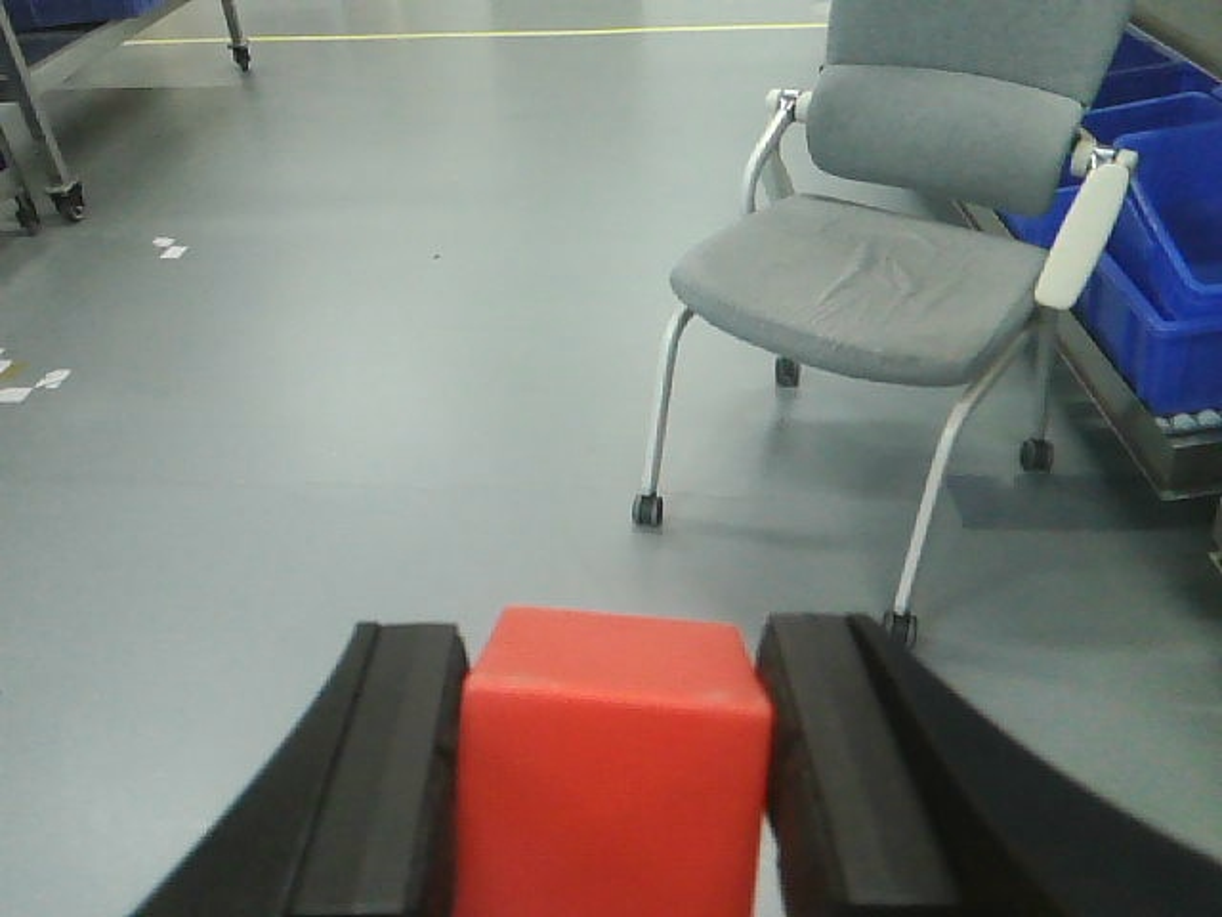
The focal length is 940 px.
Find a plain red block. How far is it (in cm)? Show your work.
Pixel: (617, 730)
Opposite edges: (458, 761), (766, 769)
Span in pixels = √((766 - 458)² + (769 - 761)²) = 308 px
True span ≈ 3.2 cm
Distance = focal length × true span / span in pixels = 940 × 3.2 / 308 = 9.8 cm
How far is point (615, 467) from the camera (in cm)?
161.7
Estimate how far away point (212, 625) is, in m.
1.396
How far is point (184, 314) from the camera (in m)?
2.125
